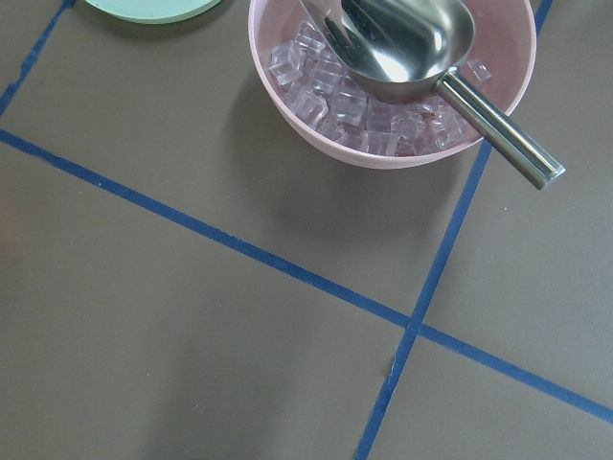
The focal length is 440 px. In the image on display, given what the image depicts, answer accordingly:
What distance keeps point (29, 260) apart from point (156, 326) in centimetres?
11.9

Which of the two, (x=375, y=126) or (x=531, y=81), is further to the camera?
(x=531, y=81)

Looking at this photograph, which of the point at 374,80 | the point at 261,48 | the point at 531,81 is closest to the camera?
the point at 374,80

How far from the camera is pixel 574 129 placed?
15.63 inches

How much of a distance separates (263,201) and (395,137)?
121 mm

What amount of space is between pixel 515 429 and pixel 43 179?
0.44m

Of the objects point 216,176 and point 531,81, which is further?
point 531,81

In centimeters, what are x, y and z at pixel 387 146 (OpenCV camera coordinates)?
(6.0, -6.2, 33.3)

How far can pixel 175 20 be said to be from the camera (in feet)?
1.31

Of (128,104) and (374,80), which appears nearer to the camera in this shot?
(374,80)

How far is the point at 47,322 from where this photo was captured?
354 mm

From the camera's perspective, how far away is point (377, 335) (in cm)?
36.1

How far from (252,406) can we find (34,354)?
0.584 feet

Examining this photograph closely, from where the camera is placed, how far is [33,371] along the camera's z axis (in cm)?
34.7

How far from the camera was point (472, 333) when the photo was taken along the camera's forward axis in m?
0.36

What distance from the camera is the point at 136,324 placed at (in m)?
0.36

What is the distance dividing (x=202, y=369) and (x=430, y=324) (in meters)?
0.19

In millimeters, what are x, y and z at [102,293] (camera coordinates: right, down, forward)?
(-166, 53, 360)

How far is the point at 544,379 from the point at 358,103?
268 mm

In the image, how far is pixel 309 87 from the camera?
34.4 centimetres

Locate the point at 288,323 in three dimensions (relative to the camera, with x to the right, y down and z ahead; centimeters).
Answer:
(-1.5, 7.7, 36.1)

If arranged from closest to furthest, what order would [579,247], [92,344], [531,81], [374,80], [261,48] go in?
[374,80] < [261,48] < [92,344] < [579,247] < [531,81]

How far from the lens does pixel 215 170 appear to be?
0.38 meters
